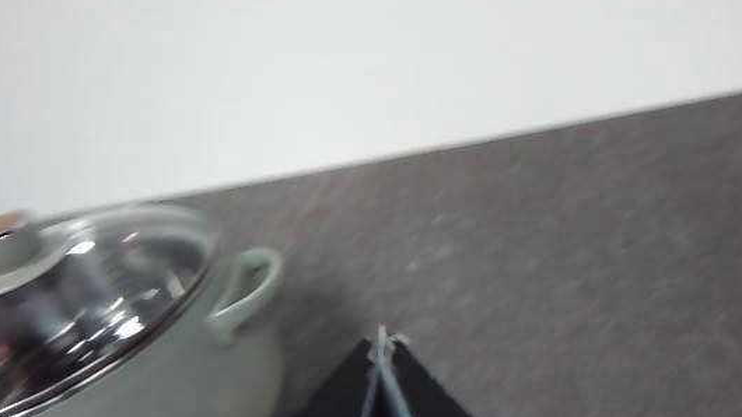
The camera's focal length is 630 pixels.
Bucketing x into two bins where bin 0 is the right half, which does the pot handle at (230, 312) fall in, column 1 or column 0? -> column 1
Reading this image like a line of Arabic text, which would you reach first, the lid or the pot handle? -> the pot handle
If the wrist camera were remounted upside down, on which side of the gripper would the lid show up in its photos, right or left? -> right
